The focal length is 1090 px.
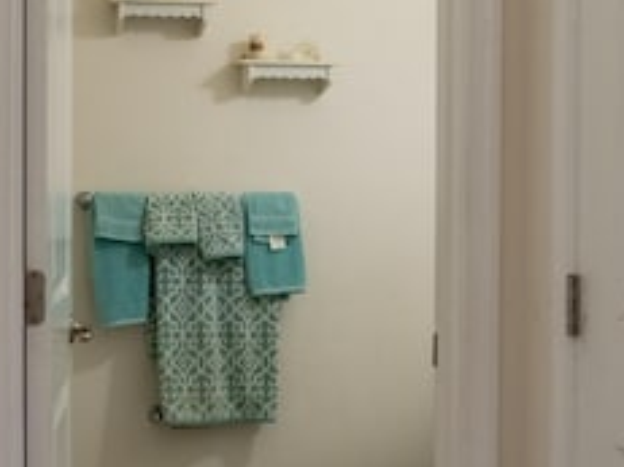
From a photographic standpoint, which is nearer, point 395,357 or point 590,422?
point 590,422

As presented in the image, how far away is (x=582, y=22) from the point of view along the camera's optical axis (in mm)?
1678

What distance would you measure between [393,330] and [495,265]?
5.22 ft

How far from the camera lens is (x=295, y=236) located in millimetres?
3254

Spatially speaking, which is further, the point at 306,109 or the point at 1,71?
the point at 306,109

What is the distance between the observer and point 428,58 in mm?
3449

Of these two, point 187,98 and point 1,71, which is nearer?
point 1,71

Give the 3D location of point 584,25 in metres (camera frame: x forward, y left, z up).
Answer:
(1.67, -0.41, 0.31)

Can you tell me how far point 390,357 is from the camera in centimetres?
341

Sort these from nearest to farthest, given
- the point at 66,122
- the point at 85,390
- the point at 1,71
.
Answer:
the point at 1,71 → the point at 66,122 → the point at 85,390

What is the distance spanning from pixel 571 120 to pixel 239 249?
1.62 meters

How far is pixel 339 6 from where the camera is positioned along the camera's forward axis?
339cm

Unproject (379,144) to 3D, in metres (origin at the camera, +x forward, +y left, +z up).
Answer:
(3.41, -0.21, 0.28)

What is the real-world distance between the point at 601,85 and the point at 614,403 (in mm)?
465

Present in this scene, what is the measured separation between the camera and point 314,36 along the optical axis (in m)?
3.37

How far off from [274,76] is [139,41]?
41cm

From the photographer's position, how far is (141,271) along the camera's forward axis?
3146 millimetres

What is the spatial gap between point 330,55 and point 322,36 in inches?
2.5

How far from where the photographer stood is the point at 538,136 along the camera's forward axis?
1.79m

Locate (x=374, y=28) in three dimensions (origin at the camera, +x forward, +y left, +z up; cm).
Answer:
(342, -19, 63)

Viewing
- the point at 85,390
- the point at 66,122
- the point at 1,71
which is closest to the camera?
the point at 1,71

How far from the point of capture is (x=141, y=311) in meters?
3.14

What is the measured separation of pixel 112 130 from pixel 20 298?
1.64m
